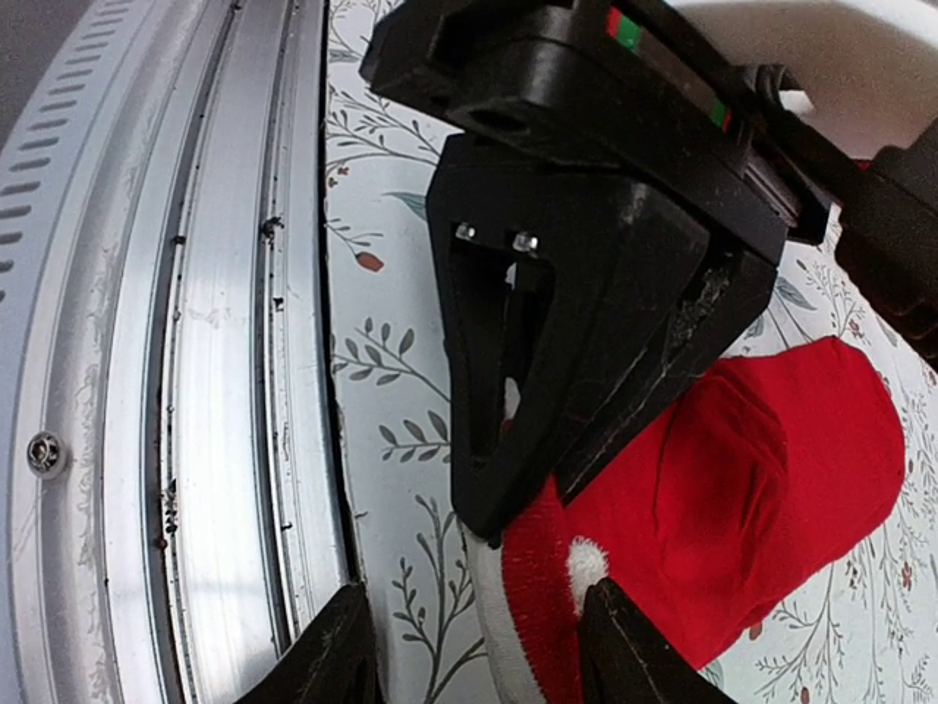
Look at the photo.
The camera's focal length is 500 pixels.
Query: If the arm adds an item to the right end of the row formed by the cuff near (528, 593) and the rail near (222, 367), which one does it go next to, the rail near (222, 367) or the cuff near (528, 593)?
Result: the cuff
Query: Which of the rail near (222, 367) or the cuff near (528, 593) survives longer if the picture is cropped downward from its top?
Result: the cuff
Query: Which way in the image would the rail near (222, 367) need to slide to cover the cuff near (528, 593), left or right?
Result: right
